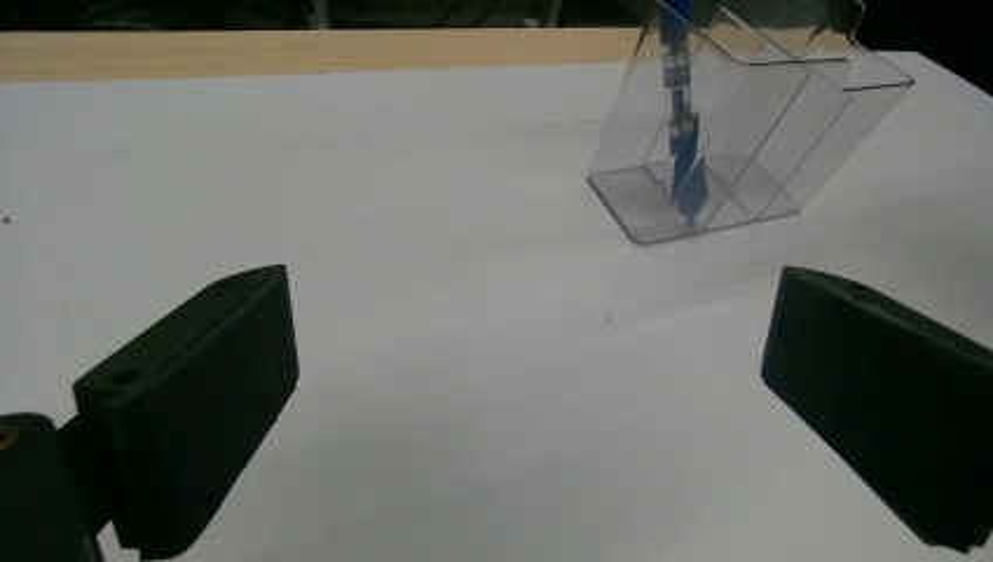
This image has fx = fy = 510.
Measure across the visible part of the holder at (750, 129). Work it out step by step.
Real span ≈ 13.1 cm
Edges: (607, 122), (877, 122)
Span in pixels = 877 - 607 = 270 px
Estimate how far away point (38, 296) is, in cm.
19.2
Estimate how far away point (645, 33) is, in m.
0.226
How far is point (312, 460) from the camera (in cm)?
17.1
